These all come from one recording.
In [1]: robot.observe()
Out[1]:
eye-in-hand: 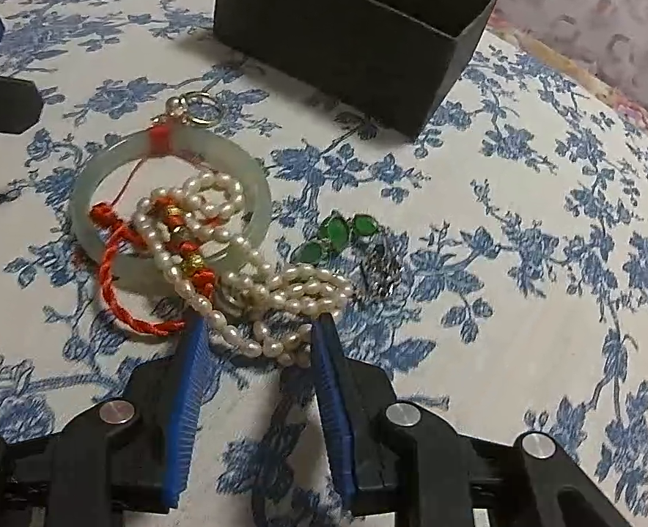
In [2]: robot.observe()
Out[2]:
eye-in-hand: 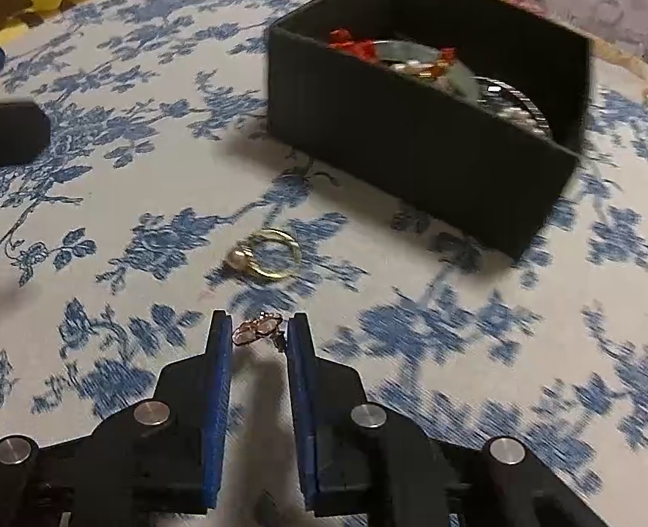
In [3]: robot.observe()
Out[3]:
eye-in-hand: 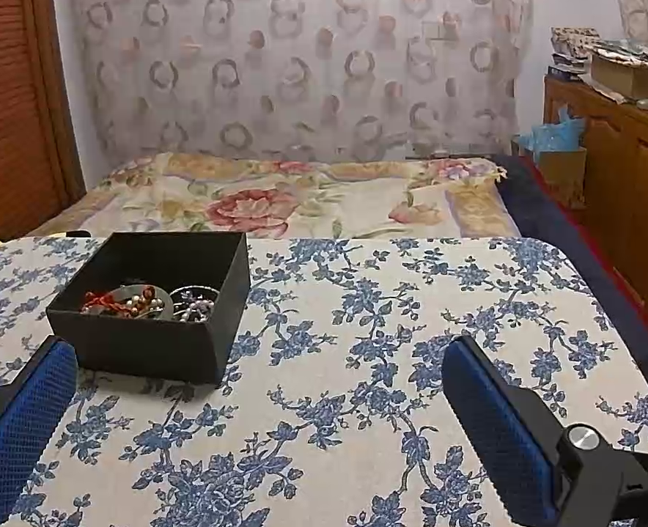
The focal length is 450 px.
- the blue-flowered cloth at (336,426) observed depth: 272 mm
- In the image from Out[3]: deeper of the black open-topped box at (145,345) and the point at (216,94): The point at (216,94)
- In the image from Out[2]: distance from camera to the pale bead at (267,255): 165 mm
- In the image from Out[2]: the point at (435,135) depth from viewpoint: 153 mm
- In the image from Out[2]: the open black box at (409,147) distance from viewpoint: 164 mm
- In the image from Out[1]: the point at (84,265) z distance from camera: 132 mm
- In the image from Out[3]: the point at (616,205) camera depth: 1471 mm
